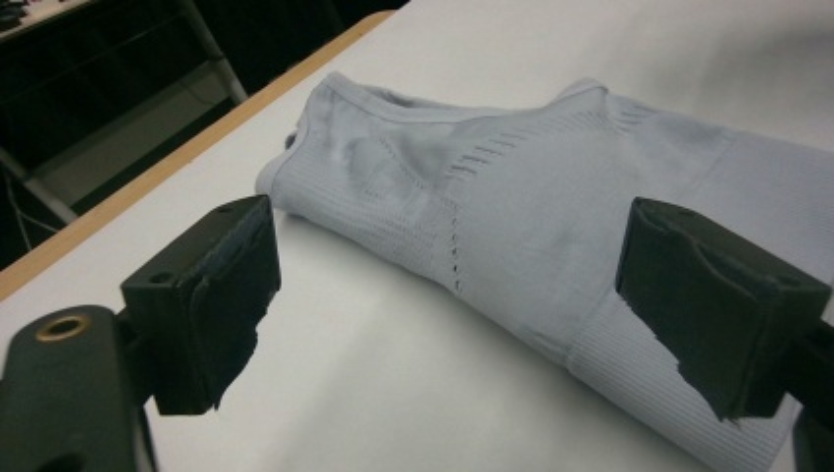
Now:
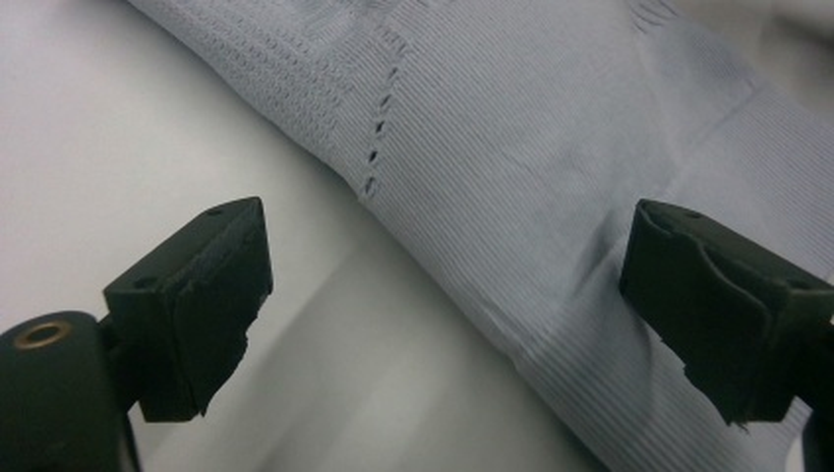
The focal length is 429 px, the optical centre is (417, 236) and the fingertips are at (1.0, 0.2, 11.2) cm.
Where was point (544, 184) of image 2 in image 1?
[552, 256]
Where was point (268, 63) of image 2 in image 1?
[390, 234]
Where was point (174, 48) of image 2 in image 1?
[338, 239]
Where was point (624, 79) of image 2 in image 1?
[595, 178]
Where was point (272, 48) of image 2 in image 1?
[390, 225]
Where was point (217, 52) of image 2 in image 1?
[362, 235]
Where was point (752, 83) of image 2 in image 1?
[727, 137]
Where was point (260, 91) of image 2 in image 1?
[389, 249]
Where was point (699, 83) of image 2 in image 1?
[682, 151]
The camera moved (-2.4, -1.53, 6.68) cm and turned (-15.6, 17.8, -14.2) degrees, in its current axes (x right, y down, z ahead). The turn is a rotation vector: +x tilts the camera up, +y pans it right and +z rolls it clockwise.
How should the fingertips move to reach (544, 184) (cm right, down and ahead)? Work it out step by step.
Match in image 1: (552, 256)
Lens distortion: small
Corrected for the turn = (552, 256) rotated by (15.6, -17.8, 14.2) degrees = (422, 155)
Parallax in x = 422 - 544 = -122 px
Pixels from centre = 422 - 417 = 5 px
Depth = (focal length * move right - pixels from centre * move ahead) / parallax = (429 * (-2.4) - 5 * 6.68) / (-122) = (-1029.6 - 33.4) / (-122) = -1063 / (-122) = 8.7 cm
Right of the camera = (x - centre x) * depth / focal length = (544 - 417) * 8.7 / 429 = 2.6 cm
Down from the camera = (y - centre y) * depth / focal length = (184 - 236) * 8.7 / 429 = -1.1 cm
Offset = (right, down, depth) - fingertips = (2.6, -1.1, 8.7) - (1.0, 0.2, 11.2) = (1.6, -1.3, -2.5) cm
Is that point where the fingertips would close? no
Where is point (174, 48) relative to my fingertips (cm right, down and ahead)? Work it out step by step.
Match in image 1: (338, 239)
Lens distortion: small, but there's too little parallax to triangulate reliably
Depth ~ 15.5 cm
Right of the camera ~ -8.9 cm
Down from the camera ~ -6.9 cm
Offset = (right, down, depth) - fingertips = (-8.9, -6.9, 15.5) - (1.0, 0.2, 11.2) = (-9.9, -7.1, 4.3) cm
Is that point where the fingertips would close? no
